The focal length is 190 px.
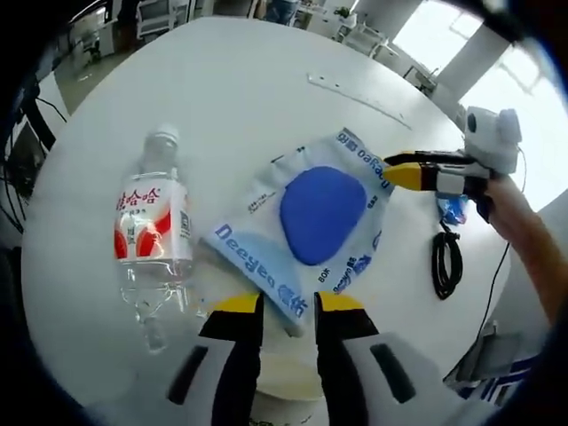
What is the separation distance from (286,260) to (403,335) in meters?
0.176

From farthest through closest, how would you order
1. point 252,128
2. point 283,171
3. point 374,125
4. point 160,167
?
1. point 374,125
2. point 252,128
3. point 283,171
4. point 160,167

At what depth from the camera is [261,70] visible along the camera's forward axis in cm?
25.8

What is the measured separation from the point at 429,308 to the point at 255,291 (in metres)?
0.238

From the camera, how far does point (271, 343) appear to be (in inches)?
4.74

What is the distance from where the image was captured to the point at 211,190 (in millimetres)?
153

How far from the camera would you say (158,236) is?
81mm

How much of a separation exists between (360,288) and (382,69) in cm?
89.7

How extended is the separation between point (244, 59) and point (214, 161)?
263 millimetres

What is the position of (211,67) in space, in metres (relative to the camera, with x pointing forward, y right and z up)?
(0.228, -0.132, 0.244)

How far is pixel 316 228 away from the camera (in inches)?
6.30

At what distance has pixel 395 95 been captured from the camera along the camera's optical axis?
0.442 metres

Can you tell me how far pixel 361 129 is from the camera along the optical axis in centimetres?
26.6

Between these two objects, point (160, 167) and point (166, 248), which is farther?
point (160, 167)

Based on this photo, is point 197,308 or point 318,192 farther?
point 318,192

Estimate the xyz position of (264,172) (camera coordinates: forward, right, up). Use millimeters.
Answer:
(163, -21, 34)

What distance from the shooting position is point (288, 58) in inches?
12.39
